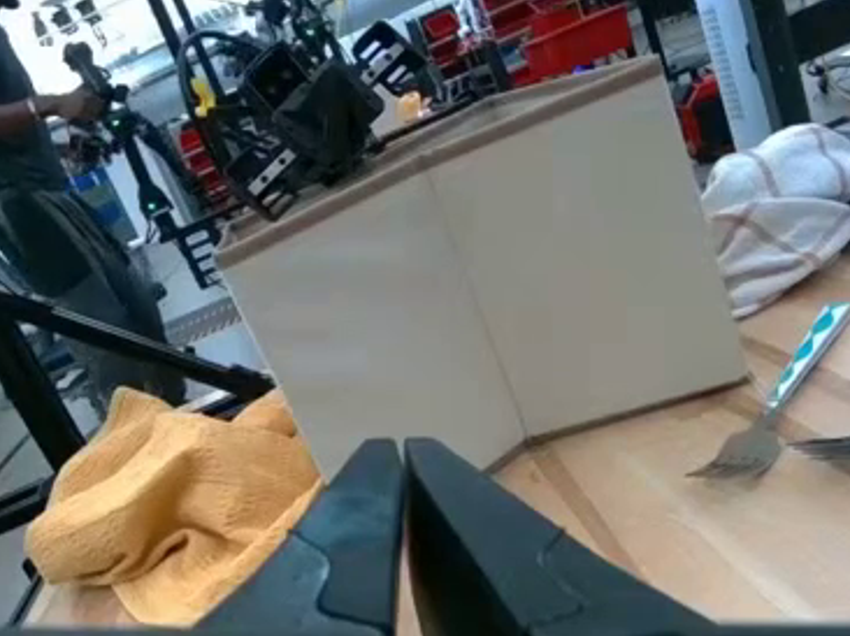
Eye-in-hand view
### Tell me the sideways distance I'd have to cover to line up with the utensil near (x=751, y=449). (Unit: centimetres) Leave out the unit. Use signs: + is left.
-21.0

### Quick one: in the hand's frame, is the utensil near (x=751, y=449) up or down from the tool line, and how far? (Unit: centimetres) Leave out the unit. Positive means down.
12.9

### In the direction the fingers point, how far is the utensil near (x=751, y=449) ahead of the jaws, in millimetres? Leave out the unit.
250

